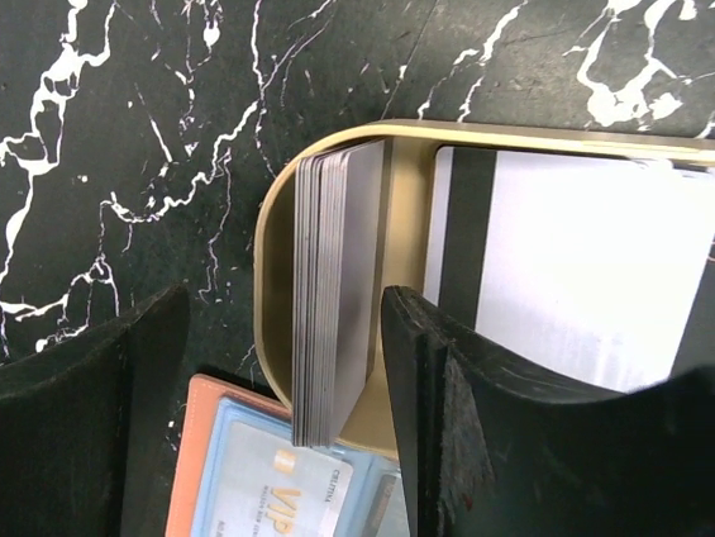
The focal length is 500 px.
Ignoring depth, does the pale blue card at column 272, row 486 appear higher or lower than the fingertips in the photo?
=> lower
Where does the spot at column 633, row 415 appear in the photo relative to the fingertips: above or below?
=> below
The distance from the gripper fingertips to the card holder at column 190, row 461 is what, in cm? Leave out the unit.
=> 12.7
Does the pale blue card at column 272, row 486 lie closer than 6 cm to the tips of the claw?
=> no
